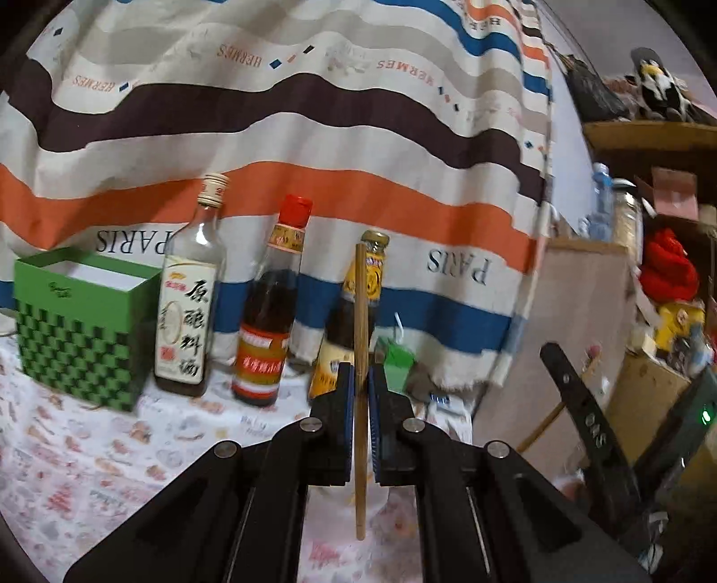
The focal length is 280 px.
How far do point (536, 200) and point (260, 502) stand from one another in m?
0.521

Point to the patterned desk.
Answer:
(89, 449)

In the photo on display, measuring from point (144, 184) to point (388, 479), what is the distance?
369 millimetres

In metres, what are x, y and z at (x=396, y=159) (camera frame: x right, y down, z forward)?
(0.051, -0.180, 0.322)

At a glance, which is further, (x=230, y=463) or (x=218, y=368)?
(x=218, y=368)

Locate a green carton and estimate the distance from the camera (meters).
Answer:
(396, 365), 0.367 meters

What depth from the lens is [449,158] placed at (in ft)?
1.233

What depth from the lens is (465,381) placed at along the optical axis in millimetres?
361

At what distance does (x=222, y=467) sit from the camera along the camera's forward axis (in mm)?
56

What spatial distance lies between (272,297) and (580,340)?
43.0 centimetres

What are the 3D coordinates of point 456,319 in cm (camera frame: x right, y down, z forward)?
(13.4, 2.8, 35.3)

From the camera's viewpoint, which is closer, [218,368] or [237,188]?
[237,188]

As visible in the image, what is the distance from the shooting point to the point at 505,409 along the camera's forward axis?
39.4 cm

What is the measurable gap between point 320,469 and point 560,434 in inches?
16.67

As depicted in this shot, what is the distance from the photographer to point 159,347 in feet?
0.809

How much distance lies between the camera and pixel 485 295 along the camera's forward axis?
34.2 centimetres

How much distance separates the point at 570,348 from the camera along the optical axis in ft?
1.043

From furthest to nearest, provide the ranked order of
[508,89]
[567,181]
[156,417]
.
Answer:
[567,181] → [508,89] → [156,417]

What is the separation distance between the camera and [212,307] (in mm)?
274
